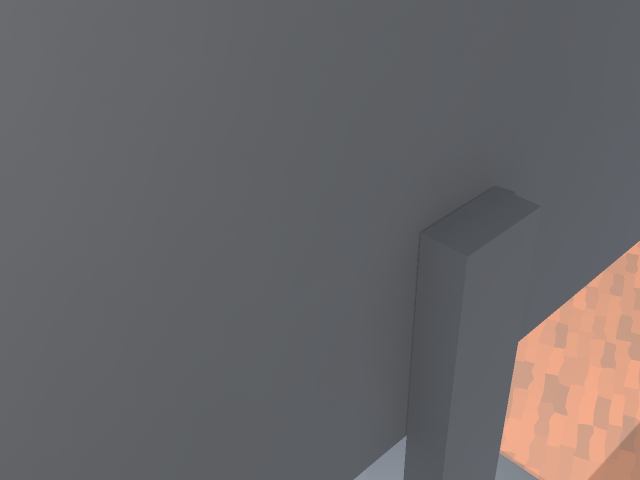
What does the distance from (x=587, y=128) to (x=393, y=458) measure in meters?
0.285

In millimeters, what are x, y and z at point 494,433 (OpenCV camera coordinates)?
(96, 106, 436)

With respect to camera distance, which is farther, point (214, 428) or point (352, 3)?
point (214, 428)

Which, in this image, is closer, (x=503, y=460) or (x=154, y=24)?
(x=154, y=24)

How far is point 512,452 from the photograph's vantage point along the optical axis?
59.8cm

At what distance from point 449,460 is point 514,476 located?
0.186m

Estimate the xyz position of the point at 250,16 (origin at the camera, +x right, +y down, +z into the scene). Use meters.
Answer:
(-0.020, -0.065, 0.230)

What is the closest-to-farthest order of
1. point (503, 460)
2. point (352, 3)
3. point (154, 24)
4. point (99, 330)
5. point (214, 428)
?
point (154, 24)
point (99, 330)
point (352, 3)
point (214, 428)
point (503, 460)

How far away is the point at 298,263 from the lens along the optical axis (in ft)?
0.963

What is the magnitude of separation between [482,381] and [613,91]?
17.3 centimetres

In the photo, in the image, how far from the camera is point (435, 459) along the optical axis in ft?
1.333

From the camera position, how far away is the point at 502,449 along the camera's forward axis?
1.970 ft

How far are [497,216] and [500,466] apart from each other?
287mm

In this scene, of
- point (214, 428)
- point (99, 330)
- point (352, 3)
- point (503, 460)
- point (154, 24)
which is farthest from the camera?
point (503, 460)

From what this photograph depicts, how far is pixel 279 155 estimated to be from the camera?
262mm

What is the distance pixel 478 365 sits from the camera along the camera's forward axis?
1.255 ft

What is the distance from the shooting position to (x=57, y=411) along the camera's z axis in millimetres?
239

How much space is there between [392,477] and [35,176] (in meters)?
0.430

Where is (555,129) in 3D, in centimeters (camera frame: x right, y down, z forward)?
(11.8, -5.5, 39.9)

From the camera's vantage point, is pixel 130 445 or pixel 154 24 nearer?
pixel 154 24

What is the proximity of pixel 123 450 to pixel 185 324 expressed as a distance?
0.157 ft

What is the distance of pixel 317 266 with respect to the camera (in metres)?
0.303

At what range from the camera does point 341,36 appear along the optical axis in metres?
0.260
